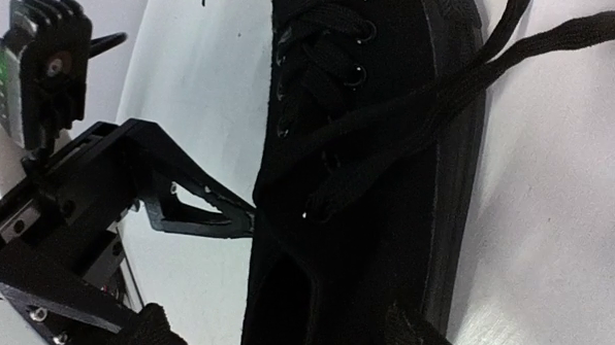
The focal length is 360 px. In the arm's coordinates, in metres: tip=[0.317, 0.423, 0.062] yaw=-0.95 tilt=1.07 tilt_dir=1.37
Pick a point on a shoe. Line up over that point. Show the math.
Shoe: pixel (384, 70)
Going straight down, the gripper lands at: (344, 303)
Error right in the picture ≈ 0.019 m
Error up in the picture ≈ 0.078 m
Picture right, in the arm's axes = (cos(yaw), sin(yaw)) = (cos(-0.95), sin(-0.95)) = (0.582, -0.813)
Picture up, in the arm's axes = (-sin(yaw), cos(yaw)) = (0.813, 0.582)
Move = error right · picture right + error up · picture up = 0.019 · (0.582, -0.813) + 0.078 · (0.813, 0.582) = (0.074, 0.030) m
Target = tip + move = (0.317, 0.423) + (0.074, 0.030) = (0.391, 0.453) m
Distance to move = √(0.074² + 0.030²) = 0.080 m
Lined up already (within 0.02 m)? 0.080 ≥ 0.02, so no
